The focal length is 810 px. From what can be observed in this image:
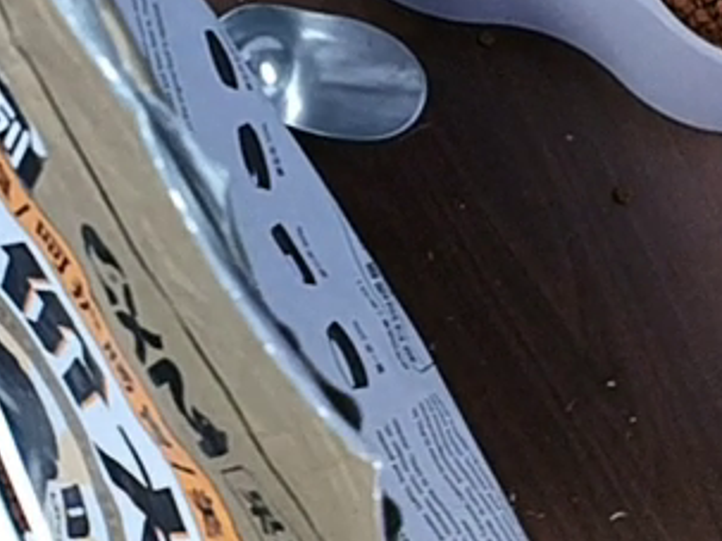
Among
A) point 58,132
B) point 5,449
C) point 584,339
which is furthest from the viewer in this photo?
point 584,339

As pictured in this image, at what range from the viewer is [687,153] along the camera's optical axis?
1.370 feet

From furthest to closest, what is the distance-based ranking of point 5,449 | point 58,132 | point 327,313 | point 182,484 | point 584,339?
point 584,339 → point 5,449 → point 327,313 → point 182,484 → point 58,132

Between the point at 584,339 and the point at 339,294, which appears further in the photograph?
the point at 584,339

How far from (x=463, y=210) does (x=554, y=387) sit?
0.099m

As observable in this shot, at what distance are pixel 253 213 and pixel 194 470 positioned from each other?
0.258 feet

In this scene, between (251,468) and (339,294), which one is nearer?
(251,468)

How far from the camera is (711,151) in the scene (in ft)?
1.376

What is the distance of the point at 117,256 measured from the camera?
0.362 feet

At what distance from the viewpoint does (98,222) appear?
11.0cm

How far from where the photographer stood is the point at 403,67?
13.64 inches

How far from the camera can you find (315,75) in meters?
0.358

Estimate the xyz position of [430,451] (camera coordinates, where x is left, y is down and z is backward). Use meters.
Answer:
(-0.017, 0.046, -0.201)

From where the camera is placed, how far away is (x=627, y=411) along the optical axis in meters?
0.389

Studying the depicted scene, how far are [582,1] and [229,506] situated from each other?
1.138ft

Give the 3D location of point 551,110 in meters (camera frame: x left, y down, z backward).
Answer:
(-0.101, -0.084, -0.415)

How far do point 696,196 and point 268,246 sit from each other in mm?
303

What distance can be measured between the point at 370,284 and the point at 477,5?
0.242 m

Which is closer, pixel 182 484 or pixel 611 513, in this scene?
pixel 182 484

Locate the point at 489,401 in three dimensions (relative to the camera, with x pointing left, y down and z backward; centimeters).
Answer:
(-6.1, 6.4, -38.4)

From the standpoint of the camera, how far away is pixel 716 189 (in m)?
0.415

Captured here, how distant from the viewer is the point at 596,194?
409 mm

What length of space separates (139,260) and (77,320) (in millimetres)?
50
